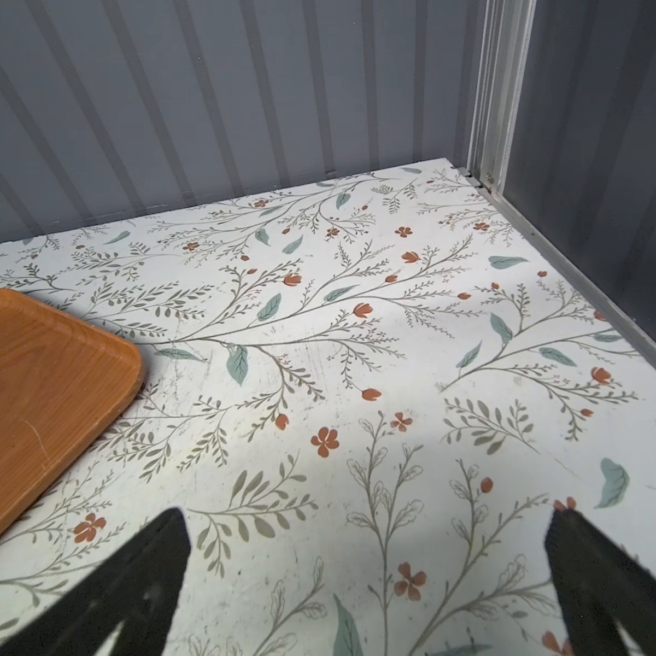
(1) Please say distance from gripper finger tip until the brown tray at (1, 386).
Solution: It's 297 mm.
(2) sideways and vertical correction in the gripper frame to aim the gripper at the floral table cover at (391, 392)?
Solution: The gripper should go 10 mm right and 53 mm down.
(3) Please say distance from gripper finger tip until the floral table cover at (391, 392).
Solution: It's 139 mm.
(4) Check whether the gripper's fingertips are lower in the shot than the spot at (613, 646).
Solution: No.
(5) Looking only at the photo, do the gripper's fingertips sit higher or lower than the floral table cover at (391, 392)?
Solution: The gripper's fingertips are lower in the photo.
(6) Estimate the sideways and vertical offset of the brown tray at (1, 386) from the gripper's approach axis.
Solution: Aligning the claw with the brown tray at (1, 386) in the gripper's own frame takes 254 mm left and 60 mm down.
